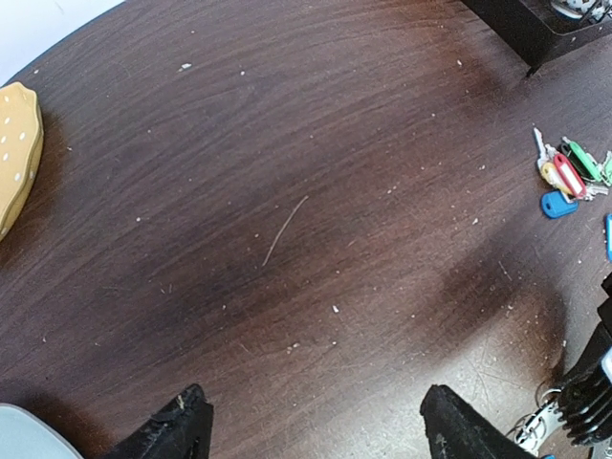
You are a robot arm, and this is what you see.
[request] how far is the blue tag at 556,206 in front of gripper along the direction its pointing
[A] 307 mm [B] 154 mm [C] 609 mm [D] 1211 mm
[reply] B
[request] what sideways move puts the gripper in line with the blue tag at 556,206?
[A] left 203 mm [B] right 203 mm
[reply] B
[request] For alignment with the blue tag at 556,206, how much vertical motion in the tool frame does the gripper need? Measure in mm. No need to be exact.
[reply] up 19 mm
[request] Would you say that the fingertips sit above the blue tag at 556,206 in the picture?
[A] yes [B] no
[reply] B
